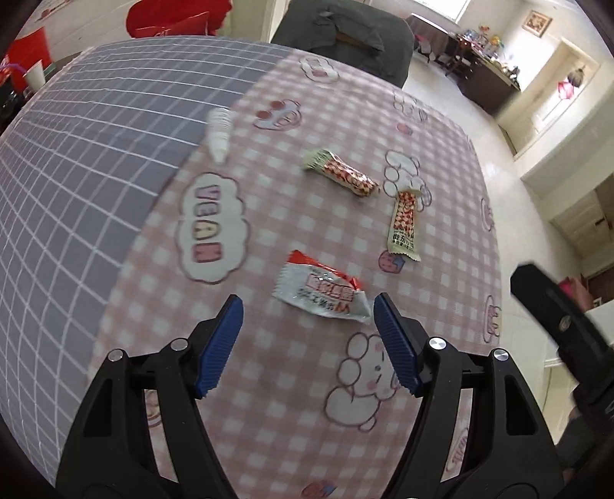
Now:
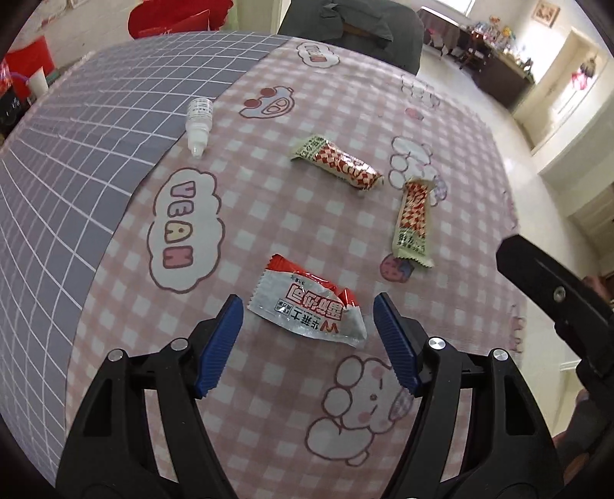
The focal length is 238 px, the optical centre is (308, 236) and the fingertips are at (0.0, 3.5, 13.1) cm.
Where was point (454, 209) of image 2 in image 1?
[437, 214]
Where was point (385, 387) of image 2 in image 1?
[386, 359]
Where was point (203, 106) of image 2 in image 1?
[223, 116]
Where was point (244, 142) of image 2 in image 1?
[260, 152]
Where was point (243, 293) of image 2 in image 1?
[268, 282]
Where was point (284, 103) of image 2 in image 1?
[293, 116]
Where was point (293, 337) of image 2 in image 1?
[313, 317]
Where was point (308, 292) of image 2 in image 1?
[323, 280]
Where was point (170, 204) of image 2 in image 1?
[196, 205]
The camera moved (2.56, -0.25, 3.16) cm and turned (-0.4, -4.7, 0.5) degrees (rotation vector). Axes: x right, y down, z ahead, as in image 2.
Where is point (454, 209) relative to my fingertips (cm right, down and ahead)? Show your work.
Same point in image 1: (437, 214)
Lens distortion: too large to triangulate
Depth by eye ≈ 18.9 cm
Right of the camera ≈ 13.5 cm
Down from the camera ≈ -2.5 cm
From the fingertips = (right, down, depth) - fingertips = (13.5, -2.5, 18.9) - (0.0, 3.5, 13.1) = (13.5, -6.0, 5.8) cm
Between the fingers? no
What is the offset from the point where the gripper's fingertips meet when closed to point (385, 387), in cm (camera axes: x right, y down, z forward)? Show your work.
Same point in image 1: (386, 359)
Lens distortion: too large to triangulate
Depth by eye ≈ 12.4 cm
Right of the camera ≈ 5.0 cm
Down from the camera ≈ 9.7 cm
From the fingertips = (right, down, depth) - fingertips = (5.0, 9.7, 12.4) - (0.0, 3.5, 13.1) = (5.0, 6.2, -0.7) cm
Between the fingers? no
